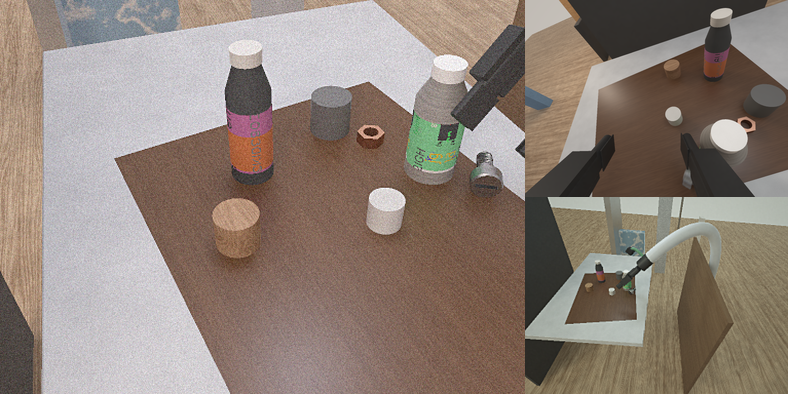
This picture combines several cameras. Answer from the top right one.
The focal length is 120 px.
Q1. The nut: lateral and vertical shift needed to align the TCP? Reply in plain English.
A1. The in-plane displacement between the gripper axis and the nut amounts to 18 centimetres to the right and 0 centimetres up.

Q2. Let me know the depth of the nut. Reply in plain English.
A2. Seen from the camera, the nut lies at a depth of 21 centimetres.

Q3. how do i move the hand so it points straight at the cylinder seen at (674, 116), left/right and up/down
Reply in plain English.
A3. Getting the TCP in line with the cylinder seen at (674, 116) takes 5 centimetres to the right and 0 centimetres up.

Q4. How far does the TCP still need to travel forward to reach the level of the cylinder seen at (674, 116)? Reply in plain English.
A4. Counting only the direction the gripper points, the cylinder seen at (674, 116) is ahead of the jaw tips by 9 centimetres.

